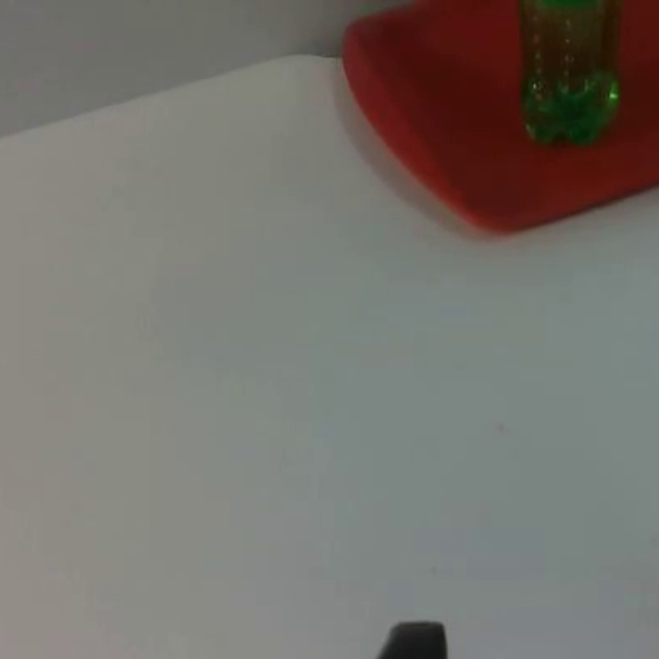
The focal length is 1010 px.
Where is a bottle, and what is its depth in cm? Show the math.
Position in the image: (570, 37)
Opposite edges: (524, 72), (616, 72)
Size in pixels = 616 - 524 = 92 px
Actual size ≈ 5.7 cm
Distance from the camera = focal length × actual size / size in pixels = 1010 × 5.7 / 92 = 62.6 cm
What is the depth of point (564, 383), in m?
0.53
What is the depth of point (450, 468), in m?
0.49
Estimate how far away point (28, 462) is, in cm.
51.1
